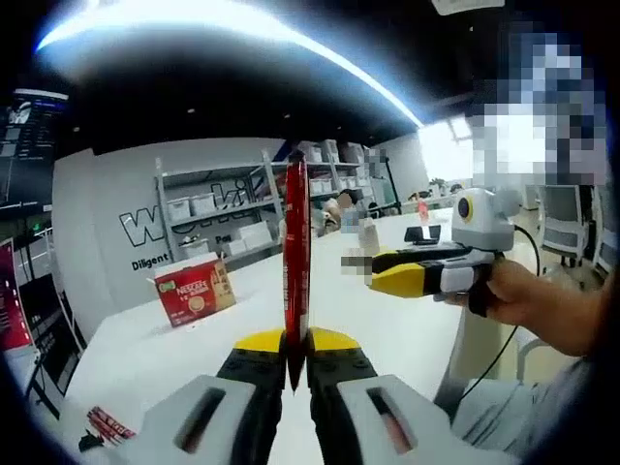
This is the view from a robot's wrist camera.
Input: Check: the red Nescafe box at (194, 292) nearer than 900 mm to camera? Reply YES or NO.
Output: YES
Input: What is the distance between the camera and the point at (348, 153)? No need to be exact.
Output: 4618 mm
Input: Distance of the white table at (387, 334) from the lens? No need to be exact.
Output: 309 mm
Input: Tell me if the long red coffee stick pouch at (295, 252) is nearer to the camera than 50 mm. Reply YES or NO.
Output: NO
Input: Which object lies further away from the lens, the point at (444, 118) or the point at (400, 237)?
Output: The point at (444, 118)
